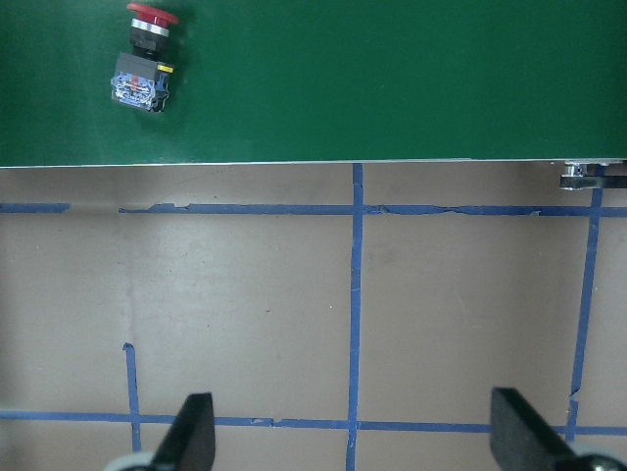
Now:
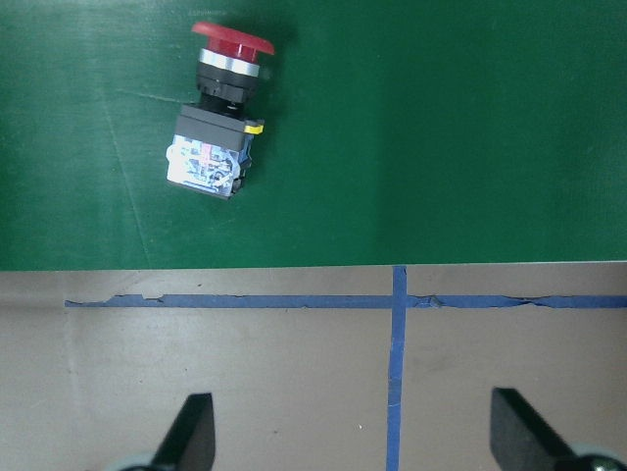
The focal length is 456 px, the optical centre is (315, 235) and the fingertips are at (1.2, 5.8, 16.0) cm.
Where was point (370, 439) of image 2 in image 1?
[338, 316]
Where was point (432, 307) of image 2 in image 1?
[382, 214]
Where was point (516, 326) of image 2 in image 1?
[443, 228]
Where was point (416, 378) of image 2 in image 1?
[371, 268]
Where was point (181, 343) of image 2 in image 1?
[201, 241]
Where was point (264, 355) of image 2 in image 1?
[260, 249]
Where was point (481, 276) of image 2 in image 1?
[416, 190]
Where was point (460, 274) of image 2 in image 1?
[401, 188]
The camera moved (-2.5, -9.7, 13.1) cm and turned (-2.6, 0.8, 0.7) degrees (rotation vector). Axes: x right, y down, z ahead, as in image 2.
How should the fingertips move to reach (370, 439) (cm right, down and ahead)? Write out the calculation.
Match in image 1: (338, 316)
Lens distortion: small
Corrected for the turn = (338, 316) rotated by (2.6, -0.8, -0.7) degrees = (332, 295)
Shift in y = 295 - 439 = -144 px
Pixels from centre = 295 - 235 = 60 px
Depth = (focal length * move down - pixels from centre * move ahead) / shift = (456 * (-9.7) - 60 * 13.1) / (-144) = (-4423.2 - 786) / (-144) = -5209.2 / (-144) = 36.2 cm
Right of the camera = (x - centre x) * depth / focal length = (370 - 315) * 36.2 / 456 = 4.4 cm
Down from the camera = (y - centre y) * depth / focal length = (439 - 235) * 36.2 / 456 = 16.2 cm
Offset = (right, down, depth) - fingertips = (4.4, 16.2, 36.2) - (1.2, 5.8, 16.0) = (3.2, 10.4, 20.2) cm
Between the fingers? no
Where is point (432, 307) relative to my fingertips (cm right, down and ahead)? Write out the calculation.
Match in image 1: (382, 214)
Lens distortion: small
Corrected for the turn = (382, 214) rotated by (2.6, -0.8, -0.7) degrees = (375, 192)
Shift in y = 192 - 307 = -115 px
Pixels from centre = 192 - 235 = -43 px
Depth = (focal length * move down - pixels from centre * move ahead) / shift = (456 * (-9.7) - (-43) * 13.1) / (-115) = (-4423.2 - (-563.3)) / (-115) = -3859.9 / (-115) = 33.6 cm
Right of the camera = (x - centre x) * depth / focal length = (432 - 315) * 33.6 / 456 = 8.6 cm
Down from the camera = (y - centre y) * depth / focal length = (307 - 235) * 33.6 / 456 = 5.3 cm
Offset = (right, down, depth) - fingertips = (8.6, 5.3, 33.6) - (1.2, 5.8, 16.0) = (7.4, -0.5, 17.6) cm
Between the fingers? no
